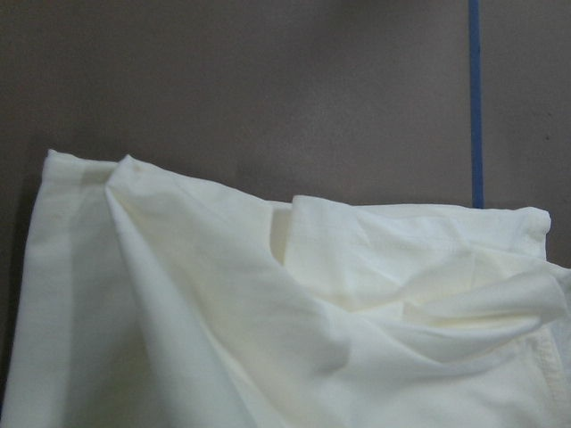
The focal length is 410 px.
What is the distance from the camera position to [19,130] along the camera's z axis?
18.0cm

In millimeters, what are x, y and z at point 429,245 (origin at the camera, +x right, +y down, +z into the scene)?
(84, 17, 244)

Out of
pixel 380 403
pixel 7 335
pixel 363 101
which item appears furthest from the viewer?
pixel 363 101

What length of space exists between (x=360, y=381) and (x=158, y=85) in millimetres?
182

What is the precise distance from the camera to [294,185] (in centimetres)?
22.7

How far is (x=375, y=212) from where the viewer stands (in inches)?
9.27

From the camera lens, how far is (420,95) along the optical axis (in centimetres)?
27.2

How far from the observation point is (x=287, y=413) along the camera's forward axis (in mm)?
196

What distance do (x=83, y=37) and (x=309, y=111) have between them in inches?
4.71

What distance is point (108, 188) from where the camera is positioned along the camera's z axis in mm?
181

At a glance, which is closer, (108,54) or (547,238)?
(108,54)

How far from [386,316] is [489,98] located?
179 millimetres

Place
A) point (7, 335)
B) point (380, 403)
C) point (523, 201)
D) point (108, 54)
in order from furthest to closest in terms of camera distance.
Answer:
point (523, 201) → point (380, 403) → point (108, 54) → point (7, 335)

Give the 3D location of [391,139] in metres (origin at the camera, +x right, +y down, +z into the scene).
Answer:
(0.065, -0.048, 0.258)

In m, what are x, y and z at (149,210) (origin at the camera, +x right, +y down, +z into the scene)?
(-0.060, -0.002, 0.183)

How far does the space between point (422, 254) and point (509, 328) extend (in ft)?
0.259

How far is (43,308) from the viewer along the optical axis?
17.0cm

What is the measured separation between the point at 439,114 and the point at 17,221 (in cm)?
24.8

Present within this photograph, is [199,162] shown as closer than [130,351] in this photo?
No

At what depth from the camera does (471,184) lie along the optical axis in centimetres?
27.8

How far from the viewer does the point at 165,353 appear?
17.1 cm

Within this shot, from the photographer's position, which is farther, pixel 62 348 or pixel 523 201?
pixel 523 201

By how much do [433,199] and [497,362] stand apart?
0.109 meters
